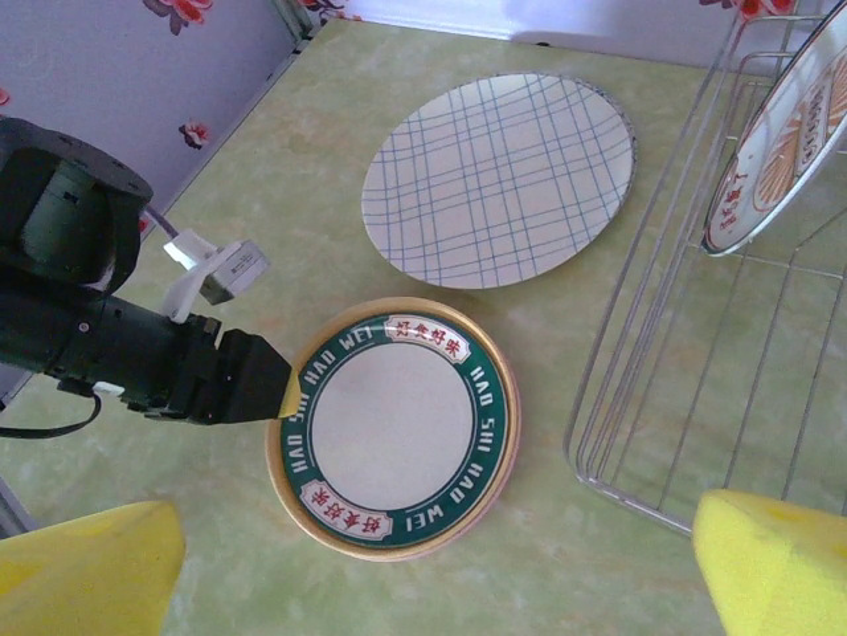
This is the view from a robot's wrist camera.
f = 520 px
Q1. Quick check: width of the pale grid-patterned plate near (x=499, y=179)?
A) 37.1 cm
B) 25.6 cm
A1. B

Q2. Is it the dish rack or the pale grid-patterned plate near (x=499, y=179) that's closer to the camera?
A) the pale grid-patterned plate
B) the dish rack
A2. B

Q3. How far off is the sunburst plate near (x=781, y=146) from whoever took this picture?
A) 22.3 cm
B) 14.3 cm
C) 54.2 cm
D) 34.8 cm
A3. D

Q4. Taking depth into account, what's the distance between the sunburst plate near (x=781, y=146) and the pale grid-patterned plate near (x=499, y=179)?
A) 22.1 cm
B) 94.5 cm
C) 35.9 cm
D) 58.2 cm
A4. A

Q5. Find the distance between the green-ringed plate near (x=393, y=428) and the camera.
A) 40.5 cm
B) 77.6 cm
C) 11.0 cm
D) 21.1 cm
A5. A

